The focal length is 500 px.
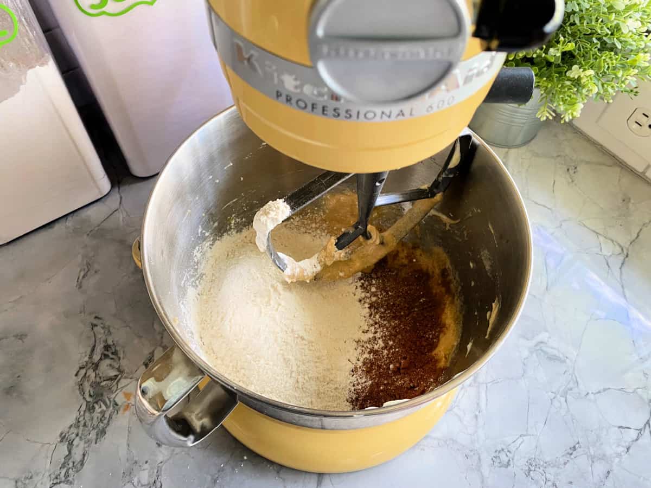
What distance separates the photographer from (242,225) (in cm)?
65

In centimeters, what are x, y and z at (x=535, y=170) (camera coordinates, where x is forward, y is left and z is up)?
(79, -33, 12)

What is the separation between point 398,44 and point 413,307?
43cm

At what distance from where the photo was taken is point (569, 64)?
1.96 feet

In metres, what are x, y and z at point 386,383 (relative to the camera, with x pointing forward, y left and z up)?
(0.54, -0.07, -0.15)

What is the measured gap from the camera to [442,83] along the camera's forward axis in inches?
9.2

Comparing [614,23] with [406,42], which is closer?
[406,42]

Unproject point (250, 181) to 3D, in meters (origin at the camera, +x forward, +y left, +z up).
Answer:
(0.62, 0.09, 0.08)

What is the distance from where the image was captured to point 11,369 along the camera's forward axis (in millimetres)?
607

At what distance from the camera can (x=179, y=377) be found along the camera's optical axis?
39 cm

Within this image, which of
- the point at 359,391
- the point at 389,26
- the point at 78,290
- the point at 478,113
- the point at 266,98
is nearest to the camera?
the point at 389,26

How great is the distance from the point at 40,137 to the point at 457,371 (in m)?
0.56

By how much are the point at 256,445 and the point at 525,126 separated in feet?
1.93

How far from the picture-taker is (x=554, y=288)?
27.1 inches

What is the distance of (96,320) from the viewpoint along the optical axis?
647 mm

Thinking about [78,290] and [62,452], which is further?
[78,290]

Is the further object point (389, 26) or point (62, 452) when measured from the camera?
point (62, 452)

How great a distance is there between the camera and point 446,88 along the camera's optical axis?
0.79 feet

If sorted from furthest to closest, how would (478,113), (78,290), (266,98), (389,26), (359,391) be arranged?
1. (478,113)
2. (78,290)
3. (359,391)
4. (266,98)
5. (389,26)

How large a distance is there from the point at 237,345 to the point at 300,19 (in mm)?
401

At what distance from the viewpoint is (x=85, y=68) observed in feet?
1.99

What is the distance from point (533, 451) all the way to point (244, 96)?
519 mm

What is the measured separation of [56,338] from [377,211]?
44 centimetres
